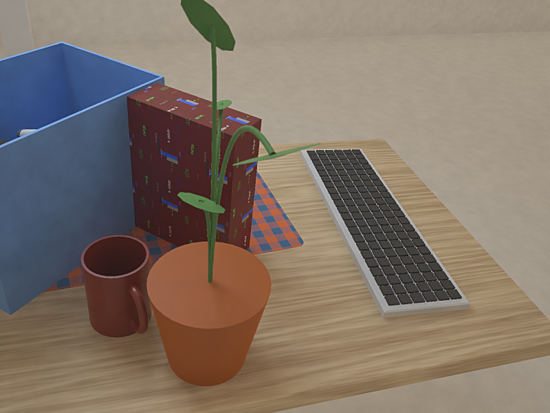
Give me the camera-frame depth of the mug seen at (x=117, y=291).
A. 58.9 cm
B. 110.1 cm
A
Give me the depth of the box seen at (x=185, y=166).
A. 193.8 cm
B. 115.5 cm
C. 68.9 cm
C
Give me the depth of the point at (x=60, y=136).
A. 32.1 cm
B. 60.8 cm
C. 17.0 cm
B
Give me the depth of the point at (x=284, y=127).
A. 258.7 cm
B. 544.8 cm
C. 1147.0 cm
A
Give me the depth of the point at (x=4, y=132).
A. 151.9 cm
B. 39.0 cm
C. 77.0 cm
C
